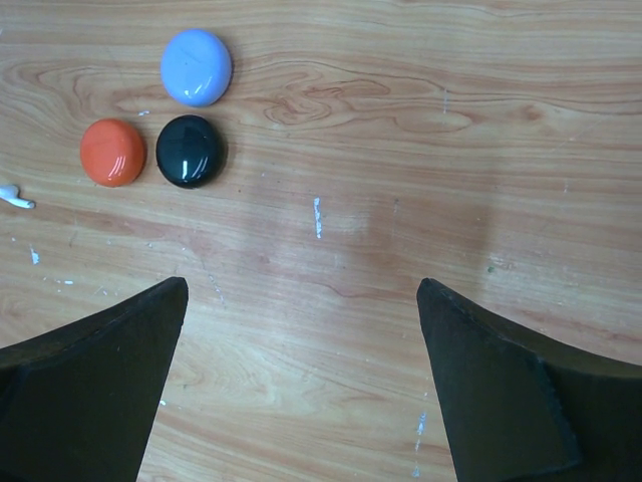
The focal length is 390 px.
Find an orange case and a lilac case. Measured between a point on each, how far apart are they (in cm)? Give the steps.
Orange case: pixel (113, 151), depth ≈ 27.2 cm
Lilac case: pixel (198, 67), depth ≈ 25.0 cm
Difference across the image ≈ 8.2 cm
Depth difference = 27.2 - 25.0 = 2.2 cm
Straight-line distance = sqrt(difference across the image^2 + depth difference^2) = sqrt(8.2^2 + 2.2^2) = 8.5 cm
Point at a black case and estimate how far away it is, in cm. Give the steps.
Pixel: (192, 151)
Edge pixels: (190, 115), (190, 187)
Apparent span = 187 - 115 = 72 px
Physical span ≈ 4.7 cm
Distance from the camera = focal length * physical span / apparent span = 390 * 4.7 / 72 = 25.5 cm
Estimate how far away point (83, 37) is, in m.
0.302
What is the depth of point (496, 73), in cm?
21.8
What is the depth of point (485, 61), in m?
0.220
